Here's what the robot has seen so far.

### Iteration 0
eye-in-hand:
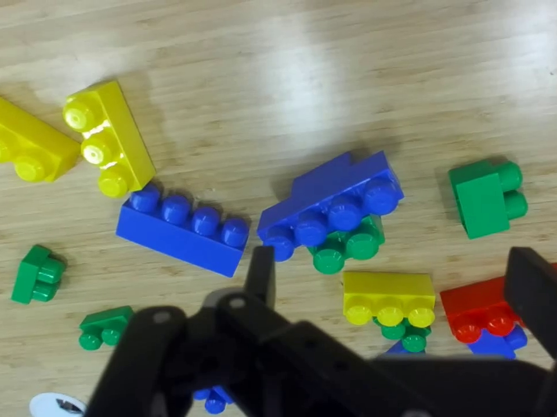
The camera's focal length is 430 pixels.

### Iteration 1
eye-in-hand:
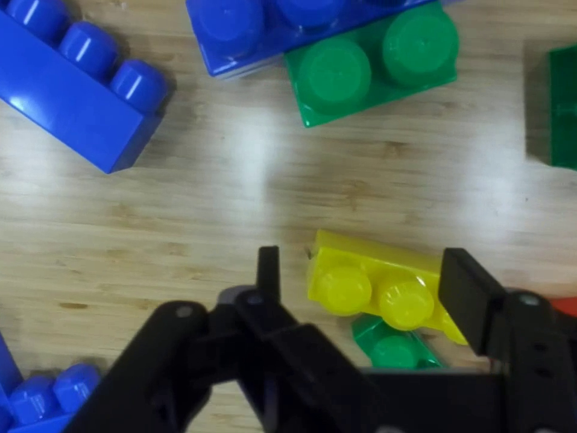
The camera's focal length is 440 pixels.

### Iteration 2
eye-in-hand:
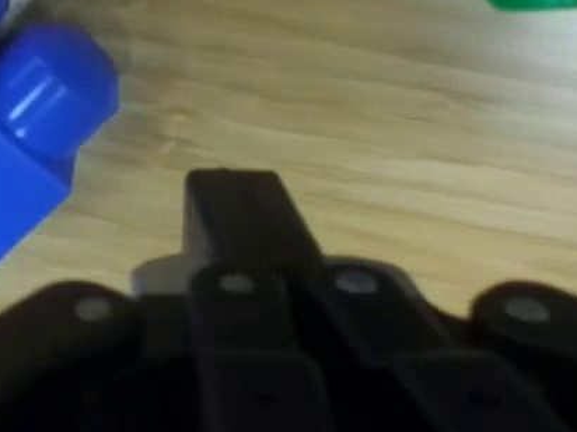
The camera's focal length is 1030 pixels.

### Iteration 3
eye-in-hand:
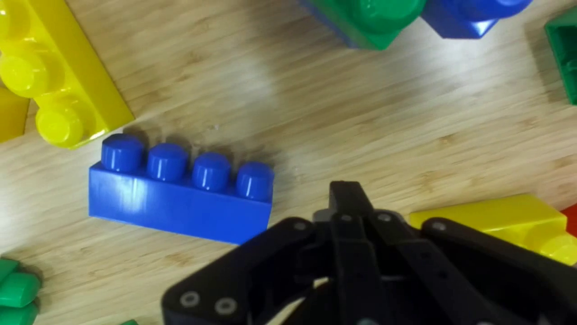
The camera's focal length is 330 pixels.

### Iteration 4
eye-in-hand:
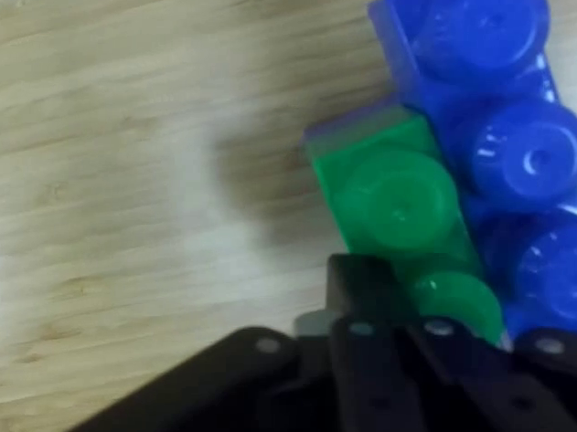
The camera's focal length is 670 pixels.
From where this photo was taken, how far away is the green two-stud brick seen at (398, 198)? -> 164 millimetres
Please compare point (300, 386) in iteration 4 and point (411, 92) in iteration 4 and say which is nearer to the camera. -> Point (300, 386) in iteration 4
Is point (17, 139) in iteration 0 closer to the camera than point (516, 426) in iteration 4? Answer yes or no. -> No
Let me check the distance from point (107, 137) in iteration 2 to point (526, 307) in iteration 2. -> 132 millimetres
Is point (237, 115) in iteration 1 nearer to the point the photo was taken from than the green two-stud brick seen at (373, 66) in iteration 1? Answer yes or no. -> No
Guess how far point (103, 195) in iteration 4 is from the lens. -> 253 millimetres
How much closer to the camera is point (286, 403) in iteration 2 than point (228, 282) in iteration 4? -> 162 millimetres
